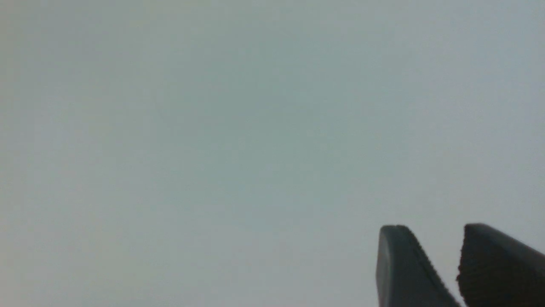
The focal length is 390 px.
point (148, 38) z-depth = 0.430 m.
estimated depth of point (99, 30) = 0.431 m.
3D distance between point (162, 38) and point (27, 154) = 0.208 m.
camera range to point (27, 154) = 0.451 m.
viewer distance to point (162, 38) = 0.429 m.
